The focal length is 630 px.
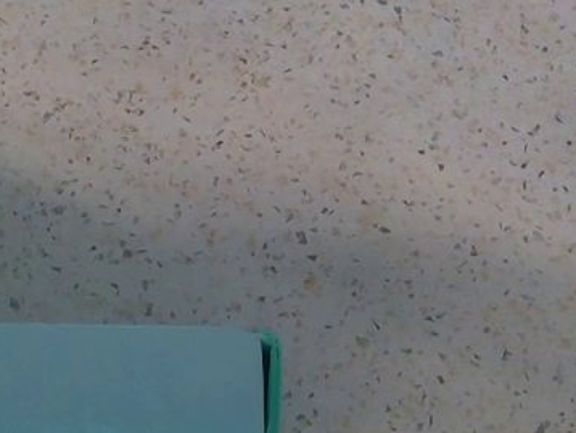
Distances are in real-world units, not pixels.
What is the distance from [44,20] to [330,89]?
0.110 m

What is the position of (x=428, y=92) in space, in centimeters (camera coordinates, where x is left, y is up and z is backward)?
(-5.0, 4.4, -23.7)

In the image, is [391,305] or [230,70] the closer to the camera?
[391,305]

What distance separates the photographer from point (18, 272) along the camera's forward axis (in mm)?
205

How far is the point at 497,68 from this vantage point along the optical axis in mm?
242

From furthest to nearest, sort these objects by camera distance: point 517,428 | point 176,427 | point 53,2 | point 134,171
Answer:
point 53,2, point 134,171, point 517,428, point 176,427

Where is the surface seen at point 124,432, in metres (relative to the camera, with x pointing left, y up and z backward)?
(0.023, -0.030, -0.083)

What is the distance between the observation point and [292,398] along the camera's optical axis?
7.69 inches

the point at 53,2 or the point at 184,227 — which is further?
the point at 53,2

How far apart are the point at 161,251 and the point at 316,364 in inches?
2.51

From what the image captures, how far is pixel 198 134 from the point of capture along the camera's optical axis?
0.226m

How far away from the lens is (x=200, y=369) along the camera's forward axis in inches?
3.72

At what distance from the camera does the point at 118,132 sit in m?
0.225

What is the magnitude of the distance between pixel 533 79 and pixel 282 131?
9.4 cm

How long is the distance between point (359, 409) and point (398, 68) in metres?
0.124

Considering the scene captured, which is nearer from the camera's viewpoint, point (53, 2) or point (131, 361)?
point (131, 361)

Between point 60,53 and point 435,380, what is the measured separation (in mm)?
176

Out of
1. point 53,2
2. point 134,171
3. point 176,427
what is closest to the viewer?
point 176,427

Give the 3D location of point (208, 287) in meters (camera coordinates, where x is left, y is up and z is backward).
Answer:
(0.027, -0.024, -0.207)

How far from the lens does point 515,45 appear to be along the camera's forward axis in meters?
0.245

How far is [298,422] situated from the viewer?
0.193 m

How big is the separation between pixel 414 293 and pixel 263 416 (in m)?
0.131

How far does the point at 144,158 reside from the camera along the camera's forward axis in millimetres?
222
